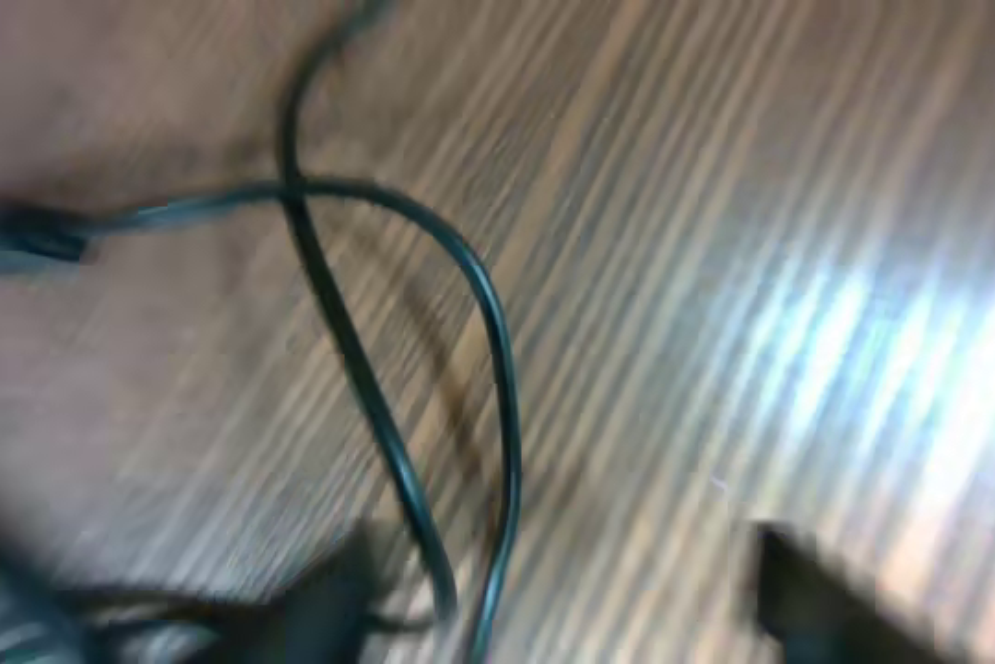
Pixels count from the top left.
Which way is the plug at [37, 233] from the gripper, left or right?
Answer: Left.
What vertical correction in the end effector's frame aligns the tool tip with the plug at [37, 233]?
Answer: 1.7 in up.
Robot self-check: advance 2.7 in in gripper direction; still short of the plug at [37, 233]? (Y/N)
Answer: N.
